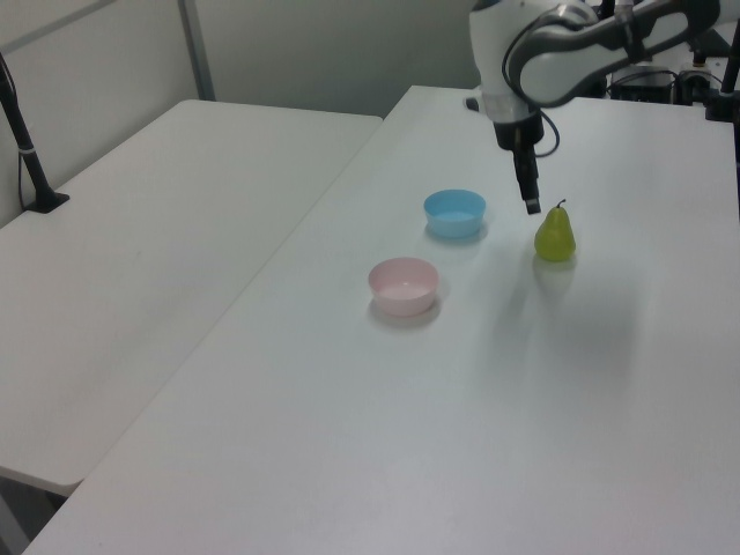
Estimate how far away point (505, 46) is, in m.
1.001
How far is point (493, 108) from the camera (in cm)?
107.4
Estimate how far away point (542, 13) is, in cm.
97.5
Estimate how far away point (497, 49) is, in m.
1.004
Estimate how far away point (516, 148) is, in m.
1.107
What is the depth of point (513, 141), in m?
1.101
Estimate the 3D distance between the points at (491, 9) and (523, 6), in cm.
4.4
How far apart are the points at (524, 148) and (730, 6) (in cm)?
34.9
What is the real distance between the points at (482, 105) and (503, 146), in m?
0.073
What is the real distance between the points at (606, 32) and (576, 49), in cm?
4.0
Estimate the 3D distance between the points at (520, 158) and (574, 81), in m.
0.218
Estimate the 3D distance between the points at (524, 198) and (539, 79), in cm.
24.4
